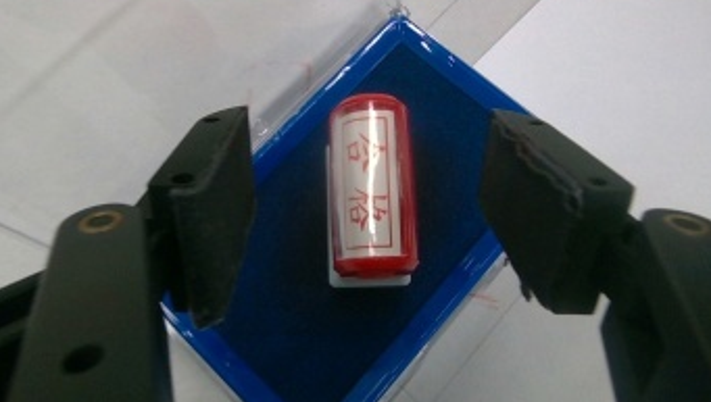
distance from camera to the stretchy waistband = not visible
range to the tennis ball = not in this picture
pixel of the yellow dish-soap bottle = not in frame
3D dist the spot at x=301, y=109 to the spot at x=309, y=73 = 1.1 inches
